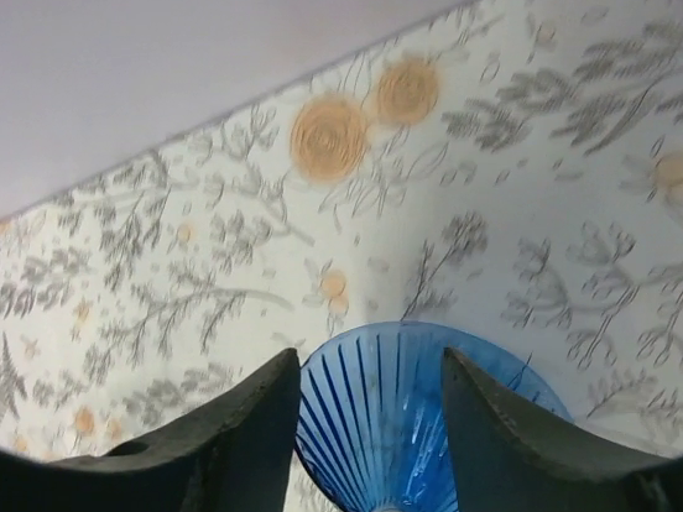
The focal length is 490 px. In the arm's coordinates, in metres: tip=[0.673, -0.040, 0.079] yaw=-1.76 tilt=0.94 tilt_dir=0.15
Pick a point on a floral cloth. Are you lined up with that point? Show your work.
Floral cloth: pixel (526, 172)
Going straight down, the gripper lands at: (429, 342)
Error right in the picture ≈ 0.041 m
Error up in the picture ≈ 0.067 m
Picture right, in the arm's axes = (cos(yaw), sin(yaw)) = (cos(-1.76), sin(-1.76)) = (-0.188, -0.982)
Picture up, in the arm's axes = (-sin(yaw), cos(yaw)) = (0.982, -0.188)
Move = error right × picture right + error up × picture up = 0.041 × (-0.188, -0.982) + 0.067 × (0.982, -0.188) = (0.058, -0.053) m
Goal = tip + move = (0.673, -0.040) + (0.058, -0.053) = (0.731, -0.093) m
Distance to move = √(0.058² + (-0.053)²) = 0.079 m
Lined up (within 0.02 m)? 0.079 ≥ 0.02, so no
